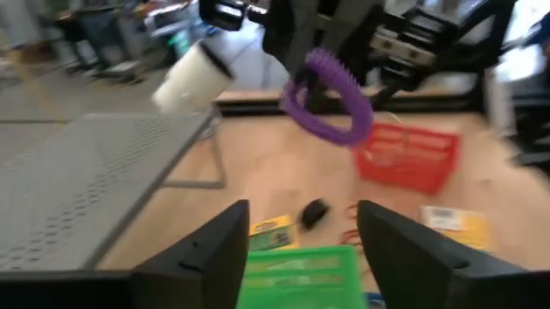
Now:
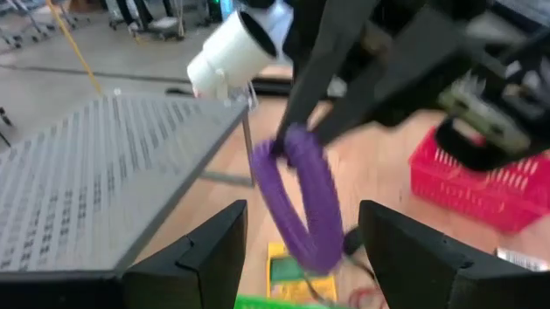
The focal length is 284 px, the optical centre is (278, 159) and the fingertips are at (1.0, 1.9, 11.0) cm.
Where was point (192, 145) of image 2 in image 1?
[163, 152]
